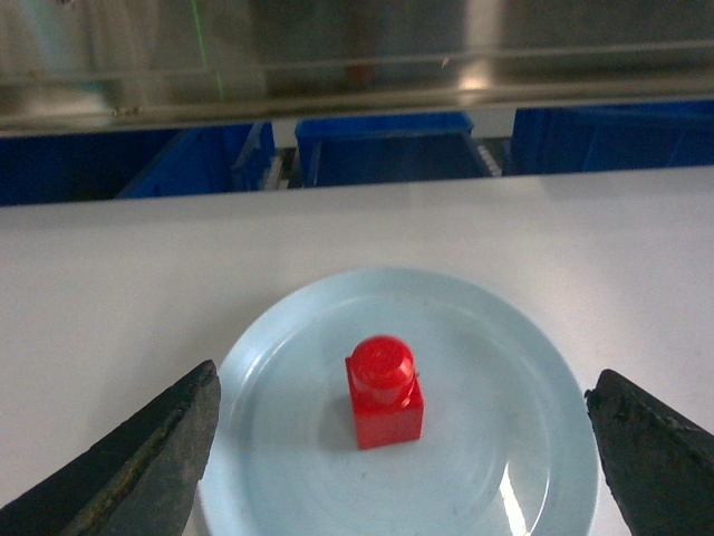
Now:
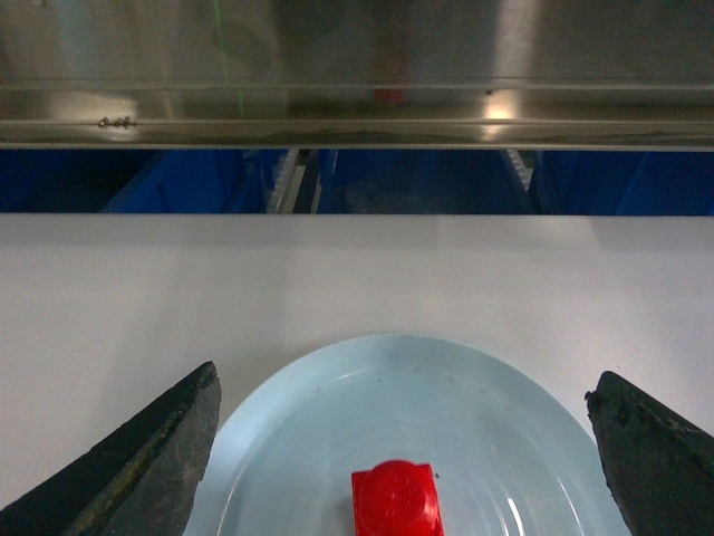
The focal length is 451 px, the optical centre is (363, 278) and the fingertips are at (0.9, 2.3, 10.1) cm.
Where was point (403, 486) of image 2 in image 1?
[385, 348]
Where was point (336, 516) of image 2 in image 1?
[334, 410]
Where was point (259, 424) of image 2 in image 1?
[264, 346]
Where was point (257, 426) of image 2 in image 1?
[262, 346]
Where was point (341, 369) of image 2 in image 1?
[333, 299]
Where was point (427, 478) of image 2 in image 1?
[406, 349]
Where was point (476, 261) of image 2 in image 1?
[445, 215]
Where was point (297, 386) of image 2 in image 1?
[295, 315]
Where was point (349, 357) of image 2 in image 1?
[339, 289]
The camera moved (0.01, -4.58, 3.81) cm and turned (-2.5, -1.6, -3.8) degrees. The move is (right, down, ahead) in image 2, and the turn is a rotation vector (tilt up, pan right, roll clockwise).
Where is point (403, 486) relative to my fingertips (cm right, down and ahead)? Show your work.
Match in image 1: (385, 348)
Lens distortion: small
With the camera's turn undone = (385, 348) rotated by (2.5, 1.6, 3.8) degrees = (393, 330)
Shift in y = 330 - 486 = -156 px
Pixels from centre = 330 - 278 = 52 px
Depth = (focal length × move down - pixels from centre × move ahead) / shift = (451 × (-4.58) - 52 × 3.81) / (-156) = (-2065.58 - 198.12) / (-156) = -2263.7 / (-156) = 14.5 cm
Right of the camera = (x - centre x) × depth / focal length = (403 - 363) × 14.5 / 451 = 1.3 cm
Down from the camera = (y - centre y) × depth / focal length = (486 - 278) × 14.5 / 451 = 6.7 cm
Offset = (right, down, depth) - fingertips = (1.3, 6.7, 14.5) - (0.9, 2.3, 10.1) = (0.4, 4.4, 4.4) cm
Between the fingers? no
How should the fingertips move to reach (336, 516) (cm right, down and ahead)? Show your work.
Match in image 1: (334, 410)
Lens distortion: small
With the camera's turn undone = (334, 410) rotated by (2.5, 1.6, 3.8) degrees = (339, 387)
Shift in y = 387 - 516 = -129 px
Pixels from centre = 387 - 278 = 109 px
Depth = (focal length × move down - pixels from centre × move ahead) / shift = (451 × (-4.58) - 109 × 3.81) / (-129) = (-2065.58 - 415.29) / (-129) = -2480.87 / (-129) = 19.2 cm
Right of the camera = (x - centre x) × depth / focal length = (336 - 363) × 19.2 / 451 = -1.1 cm
Down from the camera = (y - centre y) × depth / focal length = (516 - 278) × 19.2 / 451 = 10.1 cm
Offset = (right, down, depth) - fingertips = (-1.1, 10.1, 19.2) - (0.9, 2.3, 10.1) = (-2.0, 7.8, 9.1) cm
Between the fingers? no
